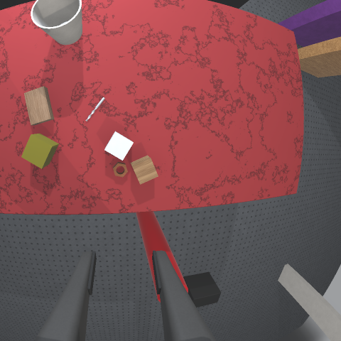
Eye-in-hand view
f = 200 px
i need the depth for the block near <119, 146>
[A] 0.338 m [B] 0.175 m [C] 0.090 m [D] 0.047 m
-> [A]
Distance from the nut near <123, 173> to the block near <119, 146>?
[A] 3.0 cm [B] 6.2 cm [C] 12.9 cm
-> [B]
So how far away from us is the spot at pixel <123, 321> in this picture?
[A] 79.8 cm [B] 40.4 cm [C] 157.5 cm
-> [C]
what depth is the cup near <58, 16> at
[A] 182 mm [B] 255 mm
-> [B]
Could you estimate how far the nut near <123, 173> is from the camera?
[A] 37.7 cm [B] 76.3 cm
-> [A]
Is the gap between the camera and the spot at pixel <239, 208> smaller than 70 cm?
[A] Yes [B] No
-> [B]
